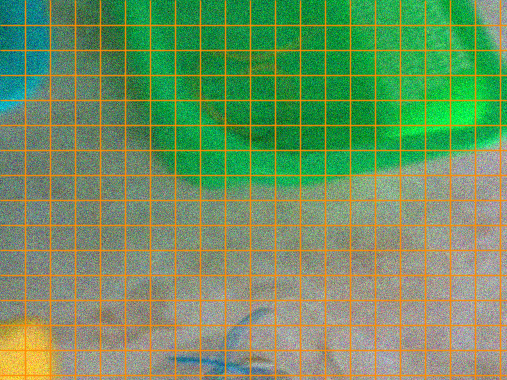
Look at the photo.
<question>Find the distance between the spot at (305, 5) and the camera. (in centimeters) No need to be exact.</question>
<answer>42 centimetres</answer>
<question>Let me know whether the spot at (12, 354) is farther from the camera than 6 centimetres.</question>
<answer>yes</answer>
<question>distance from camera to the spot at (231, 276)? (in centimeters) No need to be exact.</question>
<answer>30 centimetres</answer>
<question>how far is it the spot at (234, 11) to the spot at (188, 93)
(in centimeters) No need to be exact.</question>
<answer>19 centimetres</answer>
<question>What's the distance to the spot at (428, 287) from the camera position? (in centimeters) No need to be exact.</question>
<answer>36 centimetres</answer>
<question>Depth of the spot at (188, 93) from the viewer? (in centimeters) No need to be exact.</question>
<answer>22 centimetres</answer>
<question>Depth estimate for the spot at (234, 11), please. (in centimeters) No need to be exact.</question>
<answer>38 centimetres</answer>
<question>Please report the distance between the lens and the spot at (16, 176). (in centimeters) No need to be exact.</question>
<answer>27 centimetres</answer>
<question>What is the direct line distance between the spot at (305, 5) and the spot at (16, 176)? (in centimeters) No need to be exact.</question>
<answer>27 centimetres</answer>
